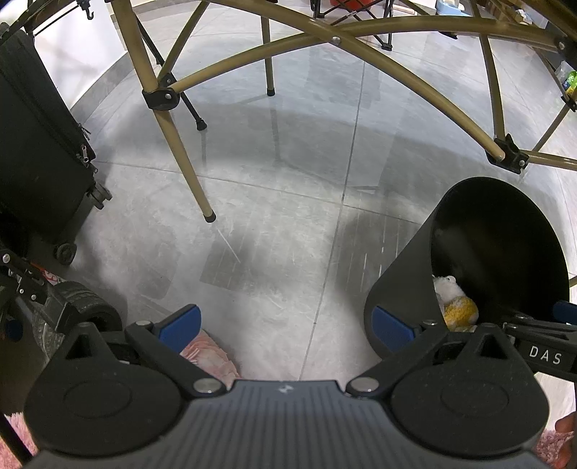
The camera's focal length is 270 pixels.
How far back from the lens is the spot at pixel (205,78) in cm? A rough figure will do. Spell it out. twenty-three centimetres
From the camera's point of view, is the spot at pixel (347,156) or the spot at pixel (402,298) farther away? the spot at pixel (347,156)
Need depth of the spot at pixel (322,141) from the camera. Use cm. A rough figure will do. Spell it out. sixty-one centimetres
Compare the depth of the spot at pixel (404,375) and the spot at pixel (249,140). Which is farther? the spot at pixel (249,140)
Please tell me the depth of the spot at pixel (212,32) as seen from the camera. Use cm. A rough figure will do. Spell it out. ninety-four centimetres
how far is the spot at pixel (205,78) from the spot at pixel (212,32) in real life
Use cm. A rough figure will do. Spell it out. one hundred eleven centimetres
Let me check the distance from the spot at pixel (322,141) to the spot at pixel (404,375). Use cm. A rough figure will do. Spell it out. sixty-two centimetres
